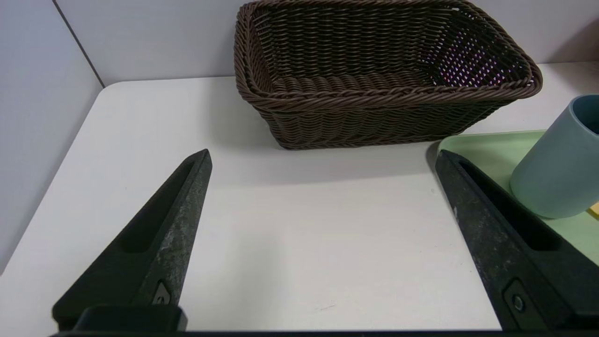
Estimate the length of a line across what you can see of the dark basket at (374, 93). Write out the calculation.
Actual size: about 28.9 cm
Opposite edges: (235, 75), (541, 75)
Size in the image = 541 - 235 = 306 px
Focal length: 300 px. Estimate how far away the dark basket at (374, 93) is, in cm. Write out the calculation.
Depth = focal length * actual size / size in the image = 300 * 28.9 / 306 = 28.3 cm
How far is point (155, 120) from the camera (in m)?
0.384
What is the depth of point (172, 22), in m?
0.383
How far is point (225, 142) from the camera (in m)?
0.361
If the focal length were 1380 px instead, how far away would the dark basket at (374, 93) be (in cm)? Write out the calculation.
Depth = focal length * actual size / size in the image = 1380 * 28.9 / 306 = 130.3 cm
